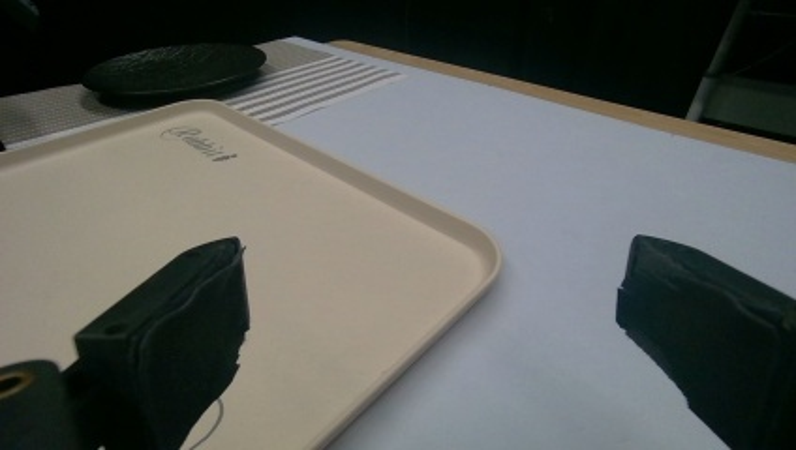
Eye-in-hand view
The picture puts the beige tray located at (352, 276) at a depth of twenty-two centimetres.
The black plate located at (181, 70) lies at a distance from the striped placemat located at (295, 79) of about fifteen centimetres.
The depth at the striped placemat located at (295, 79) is fifty centimetres.
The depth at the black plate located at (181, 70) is fifty-two centimetres.
